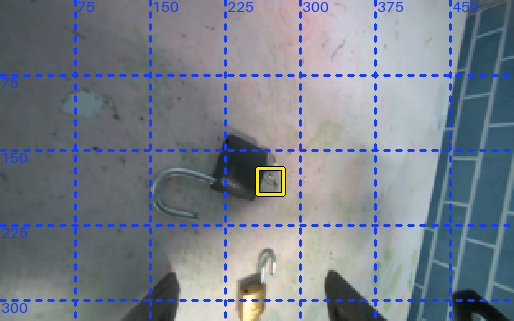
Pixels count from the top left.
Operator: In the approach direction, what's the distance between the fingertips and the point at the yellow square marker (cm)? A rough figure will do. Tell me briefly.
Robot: Estimated 6 centimetres.
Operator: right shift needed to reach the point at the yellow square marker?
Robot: Yes
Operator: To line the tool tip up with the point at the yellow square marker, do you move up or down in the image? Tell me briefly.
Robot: Up, in its own frame.
